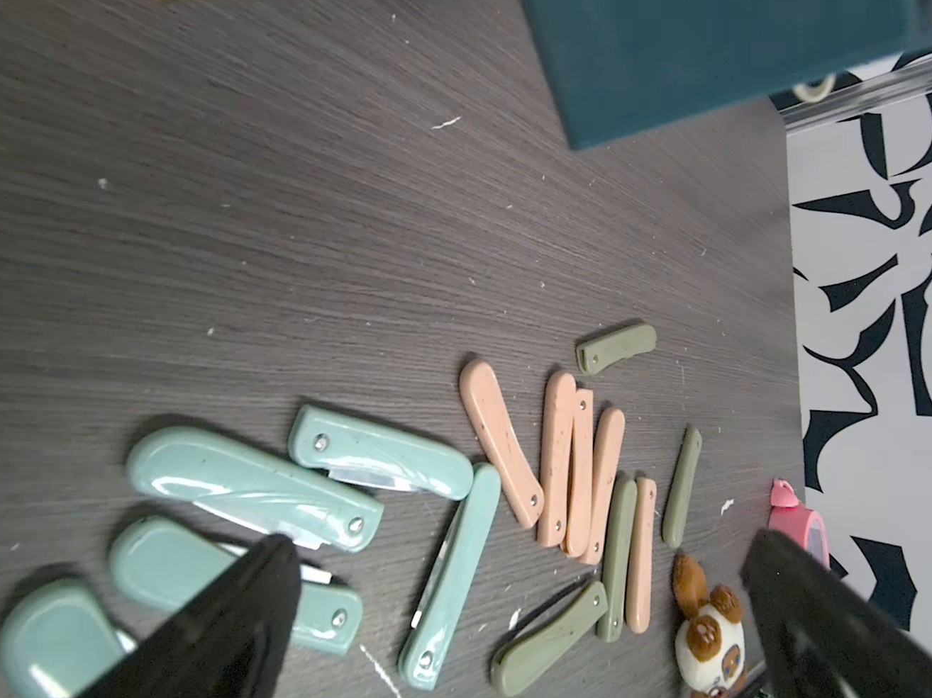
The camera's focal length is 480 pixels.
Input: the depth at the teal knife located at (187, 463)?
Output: 0.165 m
